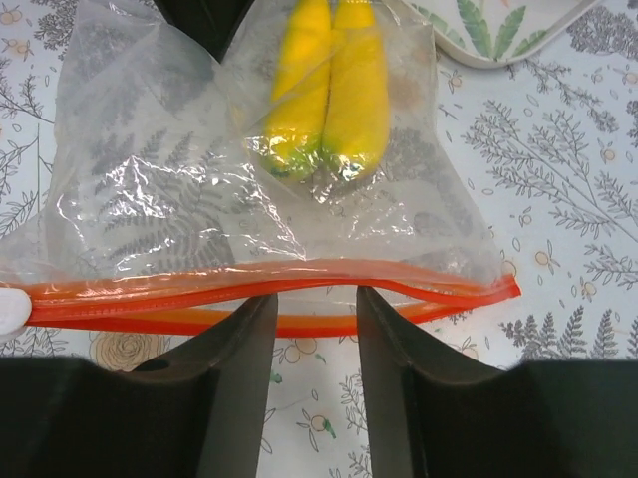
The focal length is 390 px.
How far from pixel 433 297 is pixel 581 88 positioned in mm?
205

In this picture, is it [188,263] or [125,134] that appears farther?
[125,134]

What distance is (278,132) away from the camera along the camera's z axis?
0.232 m

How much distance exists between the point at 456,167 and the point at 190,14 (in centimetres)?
19.1

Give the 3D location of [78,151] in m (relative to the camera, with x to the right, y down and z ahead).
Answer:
(-0.153, -0.058, 0.247)

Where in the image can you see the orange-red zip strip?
(249,289)

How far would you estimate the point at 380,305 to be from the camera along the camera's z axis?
0.117 meters

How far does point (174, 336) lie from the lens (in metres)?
0.221

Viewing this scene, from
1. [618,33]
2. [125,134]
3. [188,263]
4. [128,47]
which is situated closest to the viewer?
[188,263]

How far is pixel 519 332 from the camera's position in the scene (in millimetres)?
231

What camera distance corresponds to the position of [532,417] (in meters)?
0.033

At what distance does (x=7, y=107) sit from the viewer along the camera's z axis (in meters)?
0.257

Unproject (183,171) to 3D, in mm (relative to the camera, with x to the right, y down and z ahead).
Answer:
(-85, -45, 246)

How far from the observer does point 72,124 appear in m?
0.254

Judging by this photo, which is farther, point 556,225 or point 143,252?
point 556,225

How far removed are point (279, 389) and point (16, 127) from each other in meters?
0.238

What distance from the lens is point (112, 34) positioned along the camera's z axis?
277 millimetres

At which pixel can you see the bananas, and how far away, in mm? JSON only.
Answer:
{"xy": [334, 95], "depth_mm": 241}

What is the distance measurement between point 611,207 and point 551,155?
51 millimetres
